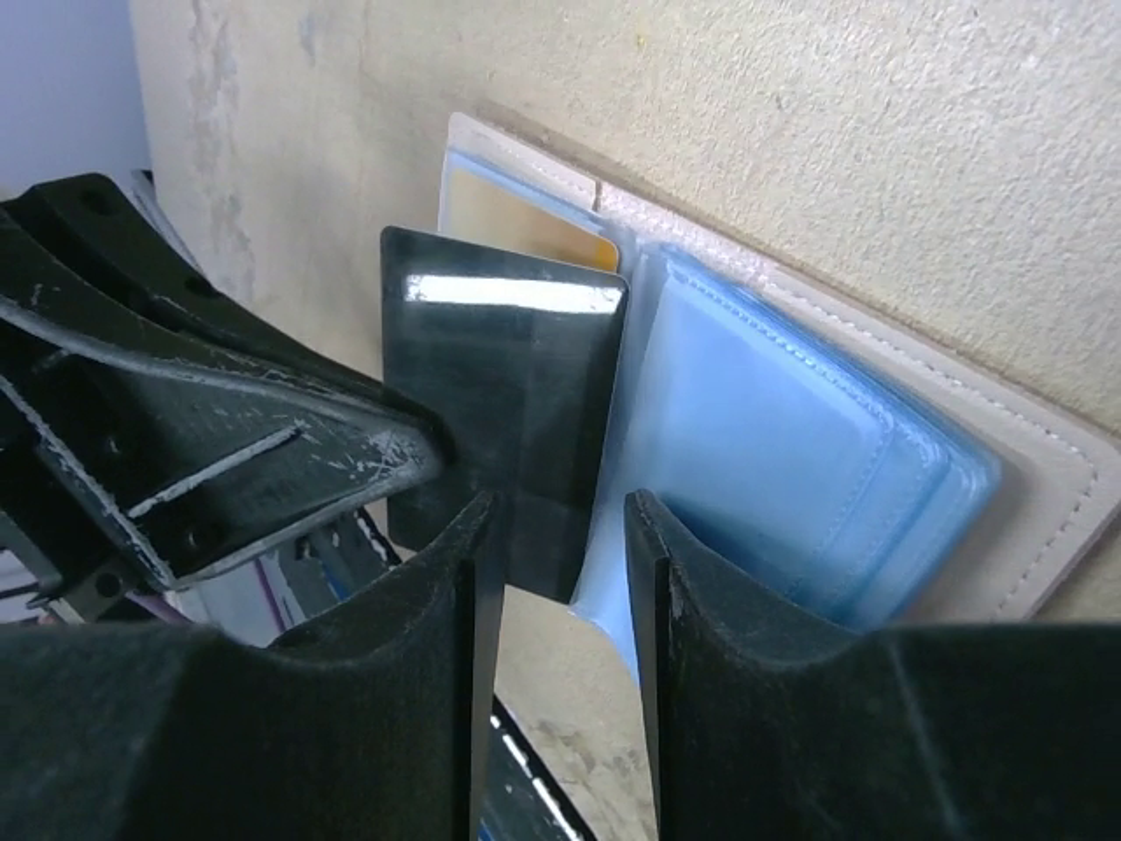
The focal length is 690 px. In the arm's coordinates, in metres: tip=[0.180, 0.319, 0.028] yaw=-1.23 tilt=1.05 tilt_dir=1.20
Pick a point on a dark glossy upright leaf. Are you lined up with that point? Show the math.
Dark glossy upright leaf: pixel (500, 405)
Spot straight below the gripper: (596, 494)
Gap right in the picture ≈ -0.018 m
Gap up in the picture ≈ 0.019 m
Picture right, in the arm's axes = (cos(yaw), sin(yaw)) = (cos(-1.23), sin(-1.23)) = (0.334, -0.942)
Picture up, in the arm's axes = (-sin(yaw), cos(yaw)) = (0.942, 0.334)
Move = gap right * picture right + gap up * picture up = -0.018 * (0.334, -0.942) + 0.019 * (0.942, 0.334) = (0.012, 0.023) m
Goal = tip + move = (0.180, 0.319) + (0.012, 0.023) = (0.192, 0.342) m
Length of the move = sqrt(0.012^2 + 0.023^2) = 0.026 m
Lined up (within 0.02 m)? 0.026 >= 0.02, so no
